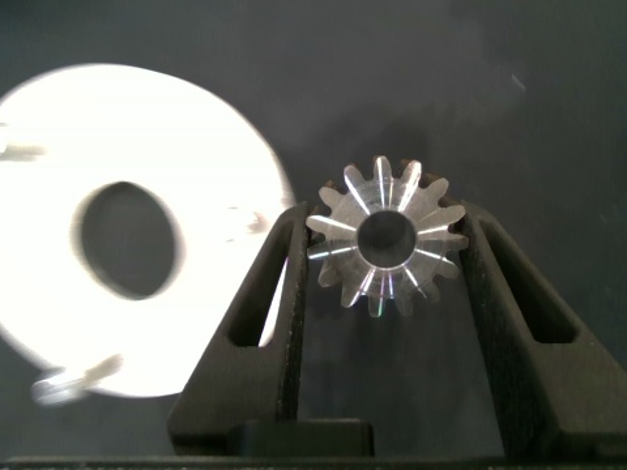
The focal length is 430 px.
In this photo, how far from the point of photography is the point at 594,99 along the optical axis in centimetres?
15.2

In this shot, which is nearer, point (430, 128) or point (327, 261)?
point (327, 261)

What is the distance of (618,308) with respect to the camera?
16.3cm

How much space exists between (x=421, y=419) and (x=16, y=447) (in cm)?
19.5

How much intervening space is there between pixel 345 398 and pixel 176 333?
0.078 meters

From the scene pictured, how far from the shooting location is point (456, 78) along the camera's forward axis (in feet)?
0.519

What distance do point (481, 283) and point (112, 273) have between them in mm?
158

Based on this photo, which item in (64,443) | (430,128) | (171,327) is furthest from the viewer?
(64,443)

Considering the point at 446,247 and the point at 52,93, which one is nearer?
the point at 446,247

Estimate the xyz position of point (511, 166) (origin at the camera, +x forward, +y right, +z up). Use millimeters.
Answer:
(160, 77, 27)

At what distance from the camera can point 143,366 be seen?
0.189 metres

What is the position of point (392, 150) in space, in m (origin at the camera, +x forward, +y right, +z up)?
(0.166, 0.031, 0.033)

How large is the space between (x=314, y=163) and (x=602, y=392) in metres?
0.128

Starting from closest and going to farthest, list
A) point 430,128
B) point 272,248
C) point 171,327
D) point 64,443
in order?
point 272,248, point 430,128, point 171,327, point 64,443

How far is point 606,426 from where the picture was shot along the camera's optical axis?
2.31 inches

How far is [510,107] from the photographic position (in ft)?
0.515

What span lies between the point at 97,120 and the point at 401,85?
0.120 m

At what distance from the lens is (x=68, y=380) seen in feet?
0.603

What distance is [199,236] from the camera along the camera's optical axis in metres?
0.175

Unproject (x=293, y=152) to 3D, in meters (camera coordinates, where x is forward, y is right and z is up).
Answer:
(0.171, -0.008, 0.033)

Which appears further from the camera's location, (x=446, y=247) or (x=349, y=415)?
(x=349, y=415)

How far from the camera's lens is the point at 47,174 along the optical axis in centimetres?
17.9

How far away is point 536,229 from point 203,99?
0.458 ft
